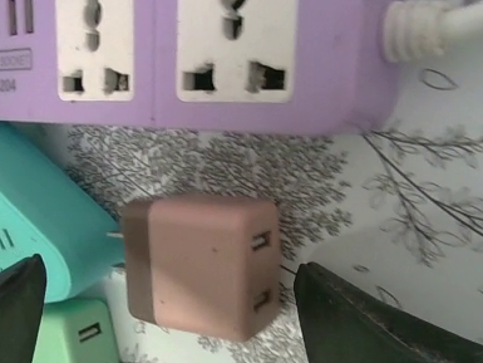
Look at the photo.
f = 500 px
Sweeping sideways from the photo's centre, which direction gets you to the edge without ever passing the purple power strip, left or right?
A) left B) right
A) left
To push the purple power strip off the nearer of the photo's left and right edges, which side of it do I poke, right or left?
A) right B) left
B) left
